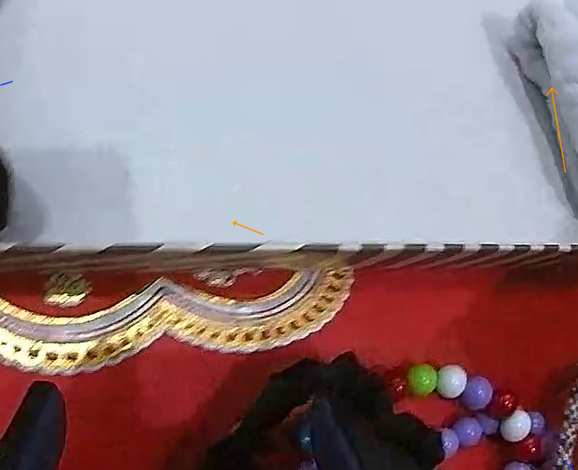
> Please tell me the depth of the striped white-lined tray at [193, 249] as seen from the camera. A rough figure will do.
0.11m
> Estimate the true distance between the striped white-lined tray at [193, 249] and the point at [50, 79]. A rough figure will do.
0.08m
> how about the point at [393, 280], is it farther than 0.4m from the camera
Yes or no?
no
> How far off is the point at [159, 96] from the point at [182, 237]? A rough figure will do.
0.04m
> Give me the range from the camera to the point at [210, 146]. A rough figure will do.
0.16m
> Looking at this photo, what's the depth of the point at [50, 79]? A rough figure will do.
0.15m
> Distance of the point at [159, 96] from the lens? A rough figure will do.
0.16m
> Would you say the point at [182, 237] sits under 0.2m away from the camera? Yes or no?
yes
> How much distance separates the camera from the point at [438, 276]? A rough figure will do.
0.17m
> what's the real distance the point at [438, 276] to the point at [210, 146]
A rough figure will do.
0.08m
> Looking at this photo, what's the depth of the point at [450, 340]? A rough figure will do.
0.16m
